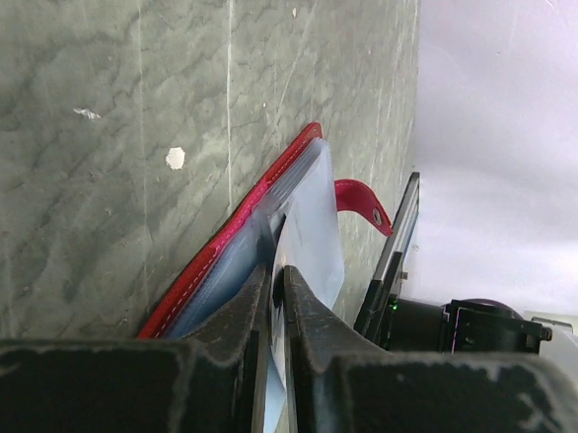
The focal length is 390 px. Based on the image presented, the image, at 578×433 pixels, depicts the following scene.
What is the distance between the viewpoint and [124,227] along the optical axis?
0.10 m

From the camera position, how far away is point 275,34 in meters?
0.15

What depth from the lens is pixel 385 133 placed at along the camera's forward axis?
0.37 meters

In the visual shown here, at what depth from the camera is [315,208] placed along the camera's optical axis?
0.19m

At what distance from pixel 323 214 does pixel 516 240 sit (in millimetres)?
565

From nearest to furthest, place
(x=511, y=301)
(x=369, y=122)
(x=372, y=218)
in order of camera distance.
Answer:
(x=372, y=218)
(x=369, y=122)
(x=511, y=301)

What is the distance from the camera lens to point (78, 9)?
0.08 m

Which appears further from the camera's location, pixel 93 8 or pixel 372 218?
pixel 372 218

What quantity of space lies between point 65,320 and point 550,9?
1.910 feet

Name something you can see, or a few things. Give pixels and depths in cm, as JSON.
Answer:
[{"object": "grey marbled desk", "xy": [84, 231], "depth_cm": 8.5}, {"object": "red snap strap", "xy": [363, 201], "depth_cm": 21.6}, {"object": "card holder", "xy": [312, 226], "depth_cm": 18.8}]

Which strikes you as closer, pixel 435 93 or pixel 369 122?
pixel 369 122

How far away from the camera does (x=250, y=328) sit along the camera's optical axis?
3.27 inches

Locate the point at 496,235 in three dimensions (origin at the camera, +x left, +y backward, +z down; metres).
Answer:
(-0.346, -0.647, 0.031)

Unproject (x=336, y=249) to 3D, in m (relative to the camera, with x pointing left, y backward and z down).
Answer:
(-0.027, -0.224, 0.019)

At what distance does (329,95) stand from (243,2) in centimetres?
9.5

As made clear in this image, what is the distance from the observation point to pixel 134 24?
91mm

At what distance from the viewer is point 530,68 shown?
19.61 inches

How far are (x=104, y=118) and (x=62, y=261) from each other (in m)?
0.03
